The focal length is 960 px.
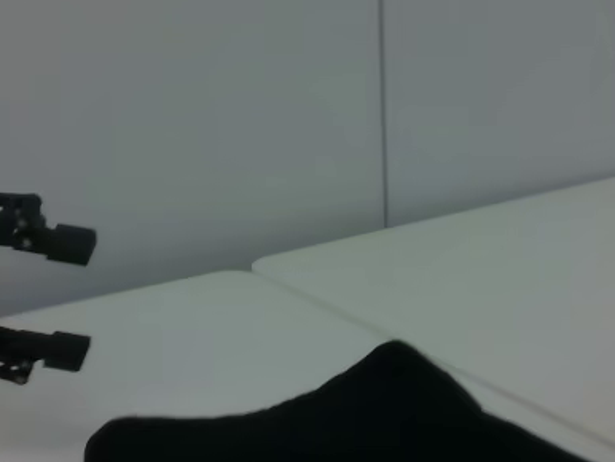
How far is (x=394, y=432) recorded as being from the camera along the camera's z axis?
0.533m

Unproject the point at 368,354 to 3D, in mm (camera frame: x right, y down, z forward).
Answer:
(40, 81, 638)

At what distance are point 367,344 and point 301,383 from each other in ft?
0.237

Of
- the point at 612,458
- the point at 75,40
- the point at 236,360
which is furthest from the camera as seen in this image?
the point at 75,40

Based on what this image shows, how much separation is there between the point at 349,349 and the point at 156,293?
203 millimetres

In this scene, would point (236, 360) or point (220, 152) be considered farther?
point (220, 152)

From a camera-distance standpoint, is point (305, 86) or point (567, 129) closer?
point (305, 86)

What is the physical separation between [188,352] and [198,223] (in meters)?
0.229

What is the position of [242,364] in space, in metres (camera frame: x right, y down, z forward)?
(-0.043, 0.088, 0.639)

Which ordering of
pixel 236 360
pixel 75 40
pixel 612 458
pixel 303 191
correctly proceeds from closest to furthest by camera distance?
pixel 612 458 → pixel 236 360 → pixel 75 40 → pixel 303 191

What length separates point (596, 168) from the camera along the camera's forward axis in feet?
3.559

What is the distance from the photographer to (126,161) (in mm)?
825

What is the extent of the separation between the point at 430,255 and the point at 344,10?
0.790ft

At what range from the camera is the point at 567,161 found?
1064mm

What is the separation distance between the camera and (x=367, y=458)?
19.94 inches

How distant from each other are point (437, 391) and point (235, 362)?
0.140 metres

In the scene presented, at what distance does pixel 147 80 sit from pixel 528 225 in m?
0.385

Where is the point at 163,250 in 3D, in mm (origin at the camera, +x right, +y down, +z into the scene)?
(-129, 18, 861)

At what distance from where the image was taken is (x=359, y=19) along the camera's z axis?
900 mm

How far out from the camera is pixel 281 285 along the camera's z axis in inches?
31.09

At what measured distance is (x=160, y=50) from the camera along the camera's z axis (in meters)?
0.816

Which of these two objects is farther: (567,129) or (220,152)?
(567,129)

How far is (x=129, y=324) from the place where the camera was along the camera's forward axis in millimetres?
723
